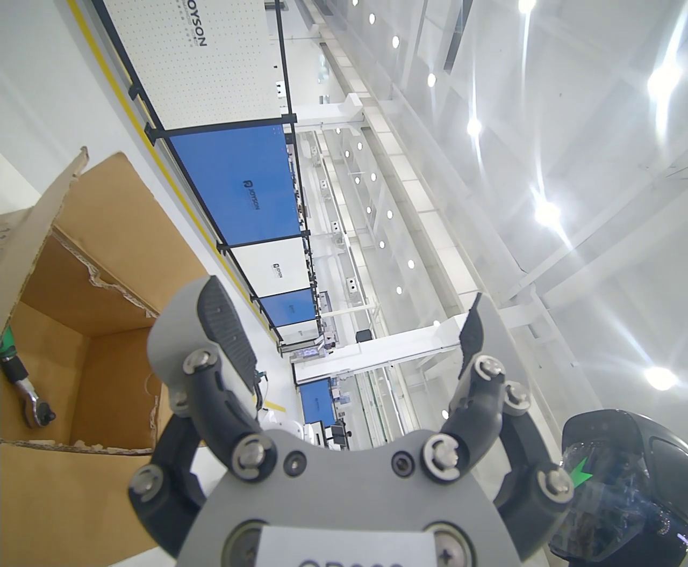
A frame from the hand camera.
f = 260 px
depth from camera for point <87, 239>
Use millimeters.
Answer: 326 millimeters
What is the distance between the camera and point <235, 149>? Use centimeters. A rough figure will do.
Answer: 222 centimeters
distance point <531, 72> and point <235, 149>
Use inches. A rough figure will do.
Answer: 195 inches
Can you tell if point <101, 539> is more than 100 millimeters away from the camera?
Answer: Yep
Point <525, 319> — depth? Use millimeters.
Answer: 5340 millimeters
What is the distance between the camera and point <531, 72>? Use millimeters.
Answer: 3949 millimeters
